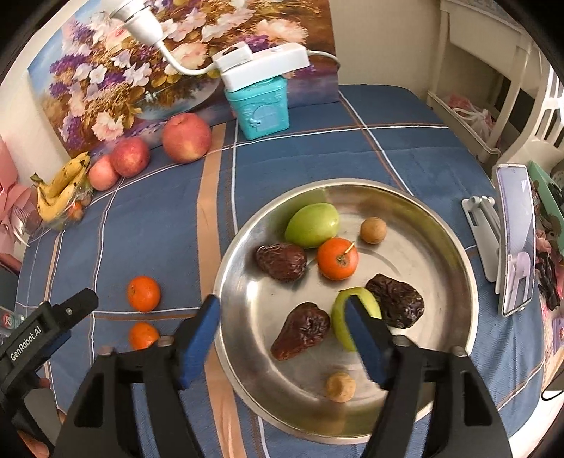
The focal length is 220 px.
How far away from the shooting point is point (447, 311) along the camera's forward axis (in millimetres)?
147

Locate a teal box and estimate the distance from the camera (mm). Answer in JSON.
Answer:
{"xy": [259, 102], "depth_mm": 236}

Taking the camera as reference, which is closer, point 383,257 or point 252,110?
point 383,257

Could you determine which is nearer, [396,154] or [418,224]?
[418,224]

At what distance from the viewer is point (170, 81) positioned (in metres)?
0.24

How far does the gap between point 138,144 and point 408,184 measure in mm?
407

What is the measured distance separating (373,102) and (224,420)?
495mm

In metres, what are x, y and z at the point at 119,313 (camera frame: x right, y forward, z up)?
(-0.197, 0.199, -0.088)

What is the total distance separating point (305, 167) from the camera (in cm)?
24.2

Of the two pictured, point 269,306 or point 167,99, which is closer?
point 269,306

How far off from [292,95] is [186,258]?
29.8 centimetres

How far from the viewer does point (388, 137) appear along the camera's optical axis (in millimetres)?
258

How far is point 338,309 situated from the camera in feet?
0.48

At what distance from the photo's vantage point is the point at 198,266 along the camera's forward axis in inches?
8.30

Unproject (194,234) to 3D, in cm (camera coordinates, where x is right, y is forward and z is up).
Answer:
(-9.5, 22.5, 0.8)

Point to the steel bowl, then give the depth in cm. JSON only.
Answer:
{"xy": [455, 243], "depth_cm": 14.9}

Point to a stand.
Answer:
[515,243]

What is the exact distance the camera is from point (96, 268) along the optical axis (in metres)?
0.23

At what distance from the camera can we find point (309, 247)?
18.9 cm

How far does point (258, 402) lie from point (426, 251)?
19.6 cm
